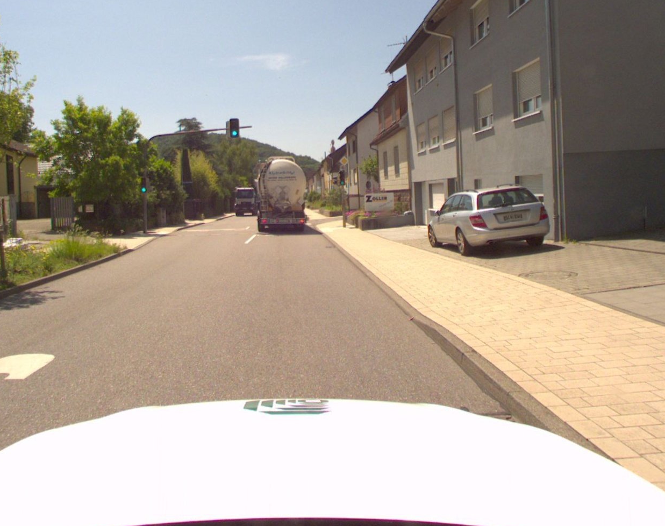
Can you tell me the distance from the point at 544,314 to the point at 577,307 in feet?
1.56

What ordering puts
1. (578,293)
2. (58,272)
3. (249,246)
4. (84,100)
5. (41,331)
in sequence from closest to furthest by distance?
(41,331) → (578,293) → (58,272) → (249,246) → (84,100)

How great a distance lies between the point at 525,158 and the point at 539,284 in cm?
686

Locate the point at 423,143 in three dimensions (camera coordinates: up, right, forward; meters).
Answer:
(5.47, 4.04, 24.02)

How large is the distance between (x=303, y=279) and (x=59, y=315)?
181 inches

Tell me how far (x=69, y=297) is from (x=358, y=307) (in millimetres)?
4936

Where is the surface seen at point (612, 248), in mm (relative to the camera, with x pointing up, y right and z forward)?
(310, 5065, 10236)

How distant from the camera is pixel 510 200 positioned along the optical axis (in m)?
12.1

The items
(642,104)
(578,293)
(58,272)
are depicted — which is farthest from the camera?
(642,104)

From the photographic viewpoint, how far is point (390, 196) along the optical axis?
26968 millimetres

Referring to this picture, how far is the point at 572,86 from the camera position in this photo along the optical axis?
459 inches

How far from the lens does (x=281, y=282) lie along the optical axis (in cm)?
1009

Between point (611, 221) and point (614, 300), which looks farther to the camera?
point (611, 221)

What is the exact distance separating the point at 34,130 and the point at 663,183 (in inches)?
1021

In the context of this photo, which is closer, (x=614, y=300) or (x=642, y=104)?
(x=614, y=300)

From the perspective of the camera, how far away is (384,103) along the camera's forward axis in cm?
3111

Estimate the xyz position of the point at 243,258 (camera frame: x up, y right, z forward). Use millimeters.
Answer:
(136, -2545, 14392)

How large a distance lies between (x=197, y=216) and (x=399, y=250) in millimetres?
36813

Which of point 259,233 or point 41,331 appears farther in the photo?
point 259,233

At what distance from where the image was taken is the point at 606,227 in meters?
12.2

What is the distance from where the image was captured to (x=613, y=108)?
38.7 feet

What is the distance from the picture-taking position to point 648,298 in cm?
649

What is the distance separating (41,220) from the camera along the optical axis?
3254 cm
